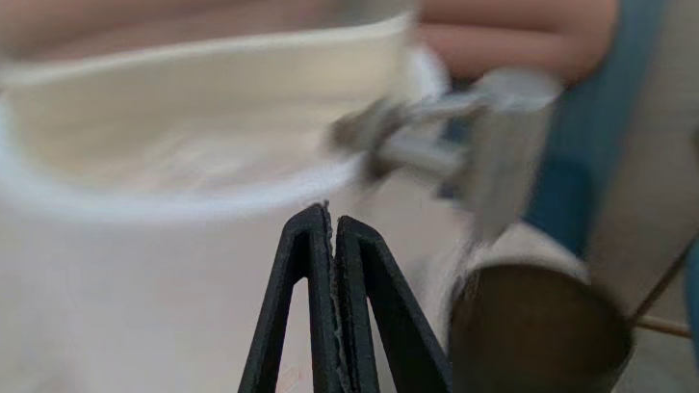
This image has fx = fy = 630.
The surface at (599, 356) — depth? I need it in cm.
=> 30.1
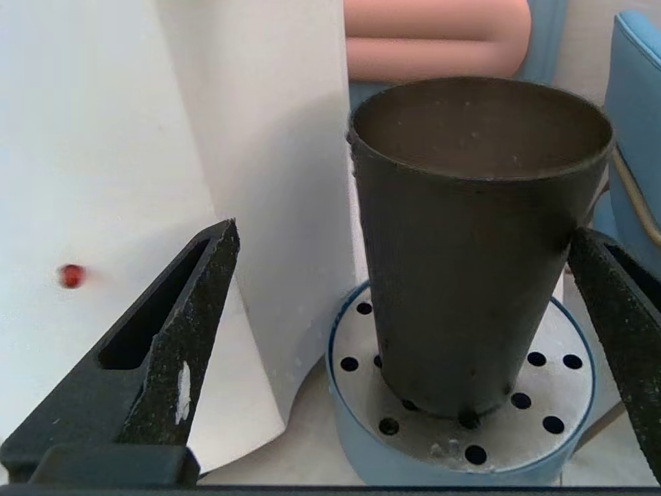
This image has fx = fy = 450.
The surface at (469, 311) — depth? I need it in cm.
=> 14.4
